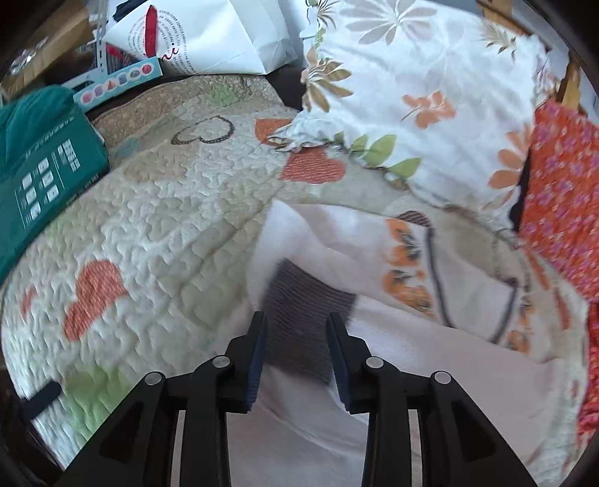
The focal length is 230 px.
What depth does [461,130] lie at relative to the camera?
0.719ft

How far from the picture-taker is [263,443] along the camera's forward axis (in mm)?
122

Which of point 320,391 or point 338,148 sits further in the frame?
point 338,148

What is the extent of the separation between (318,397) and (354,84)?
0.386 m

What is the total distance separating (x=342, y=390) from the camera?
0.076 meters

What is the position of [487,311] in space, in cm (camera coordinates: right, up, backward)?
(21.6, -6.1, -18.8)

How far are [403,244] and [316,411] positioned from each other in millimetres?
194

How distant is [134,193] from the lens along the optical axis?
0.765ft

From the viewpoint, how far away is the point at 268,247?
0.644 ft

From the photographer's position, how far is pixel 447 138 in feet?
0.764

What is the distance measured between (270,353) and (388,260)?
152 mm

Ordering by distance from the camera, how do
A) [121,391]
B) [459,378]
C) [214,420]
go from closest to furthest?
1. [214,420]
2. [121,391]
3. [459,378]

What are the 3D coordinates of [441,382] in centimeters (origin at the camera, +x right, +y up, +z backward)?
(5.2, -4.4, -6.0)

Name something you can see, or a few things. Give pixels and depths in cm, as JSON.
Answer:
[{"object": "grey cuff", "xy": [303, 299], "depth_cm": 16.8}, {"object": "garment", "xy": [307, 423], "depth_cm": 12.9}]

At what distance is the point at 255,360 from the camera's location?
87 millimetres

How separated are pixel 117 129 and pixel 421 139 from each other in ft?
1.663

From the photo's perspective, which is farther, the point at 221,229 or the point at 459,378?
the point at 221,229

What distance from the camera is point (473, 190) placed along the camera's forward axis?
25.6cm
